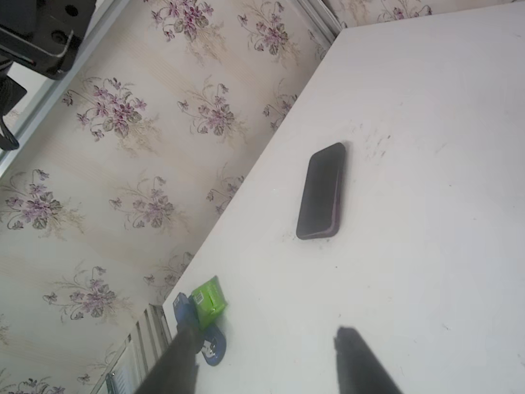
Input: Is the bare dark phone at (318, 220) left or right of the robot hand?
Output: Pretty sure it's right.
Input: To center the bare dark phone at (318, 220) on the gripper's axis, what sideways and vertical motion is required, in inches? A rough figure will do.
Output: Go 3 in to the right and 8 in down.
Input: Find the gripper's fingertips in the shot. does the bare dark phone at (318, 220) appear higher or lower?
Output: The bare dark phone at (318, 220) is higher in the shot.
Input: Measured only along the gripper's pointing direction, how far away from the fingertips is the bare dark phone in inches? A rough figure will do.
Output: 13 in more.
